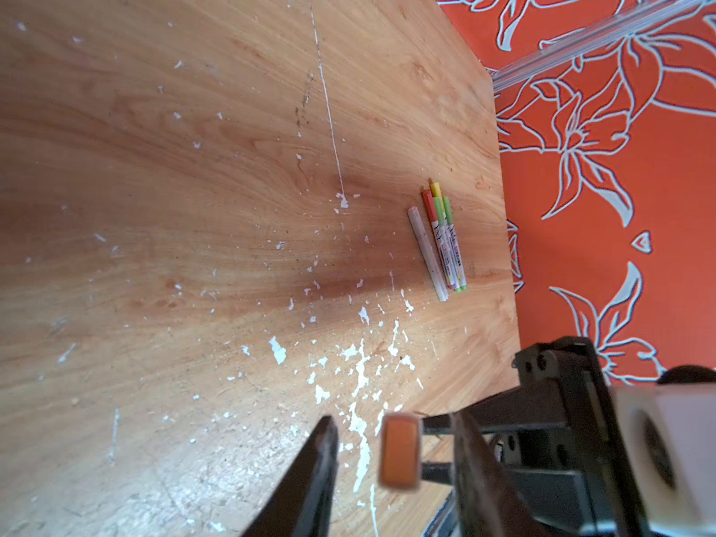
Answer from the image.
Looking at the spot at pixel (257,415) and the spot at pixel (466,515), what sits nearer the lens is the spot at pixel (466,515).
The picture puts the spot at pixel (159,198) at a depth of 18.8 centimetres.
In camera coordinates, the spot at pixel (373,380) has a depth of 30.8 centimetres.
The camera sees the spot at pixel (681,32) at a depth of 51.6 centimetres.
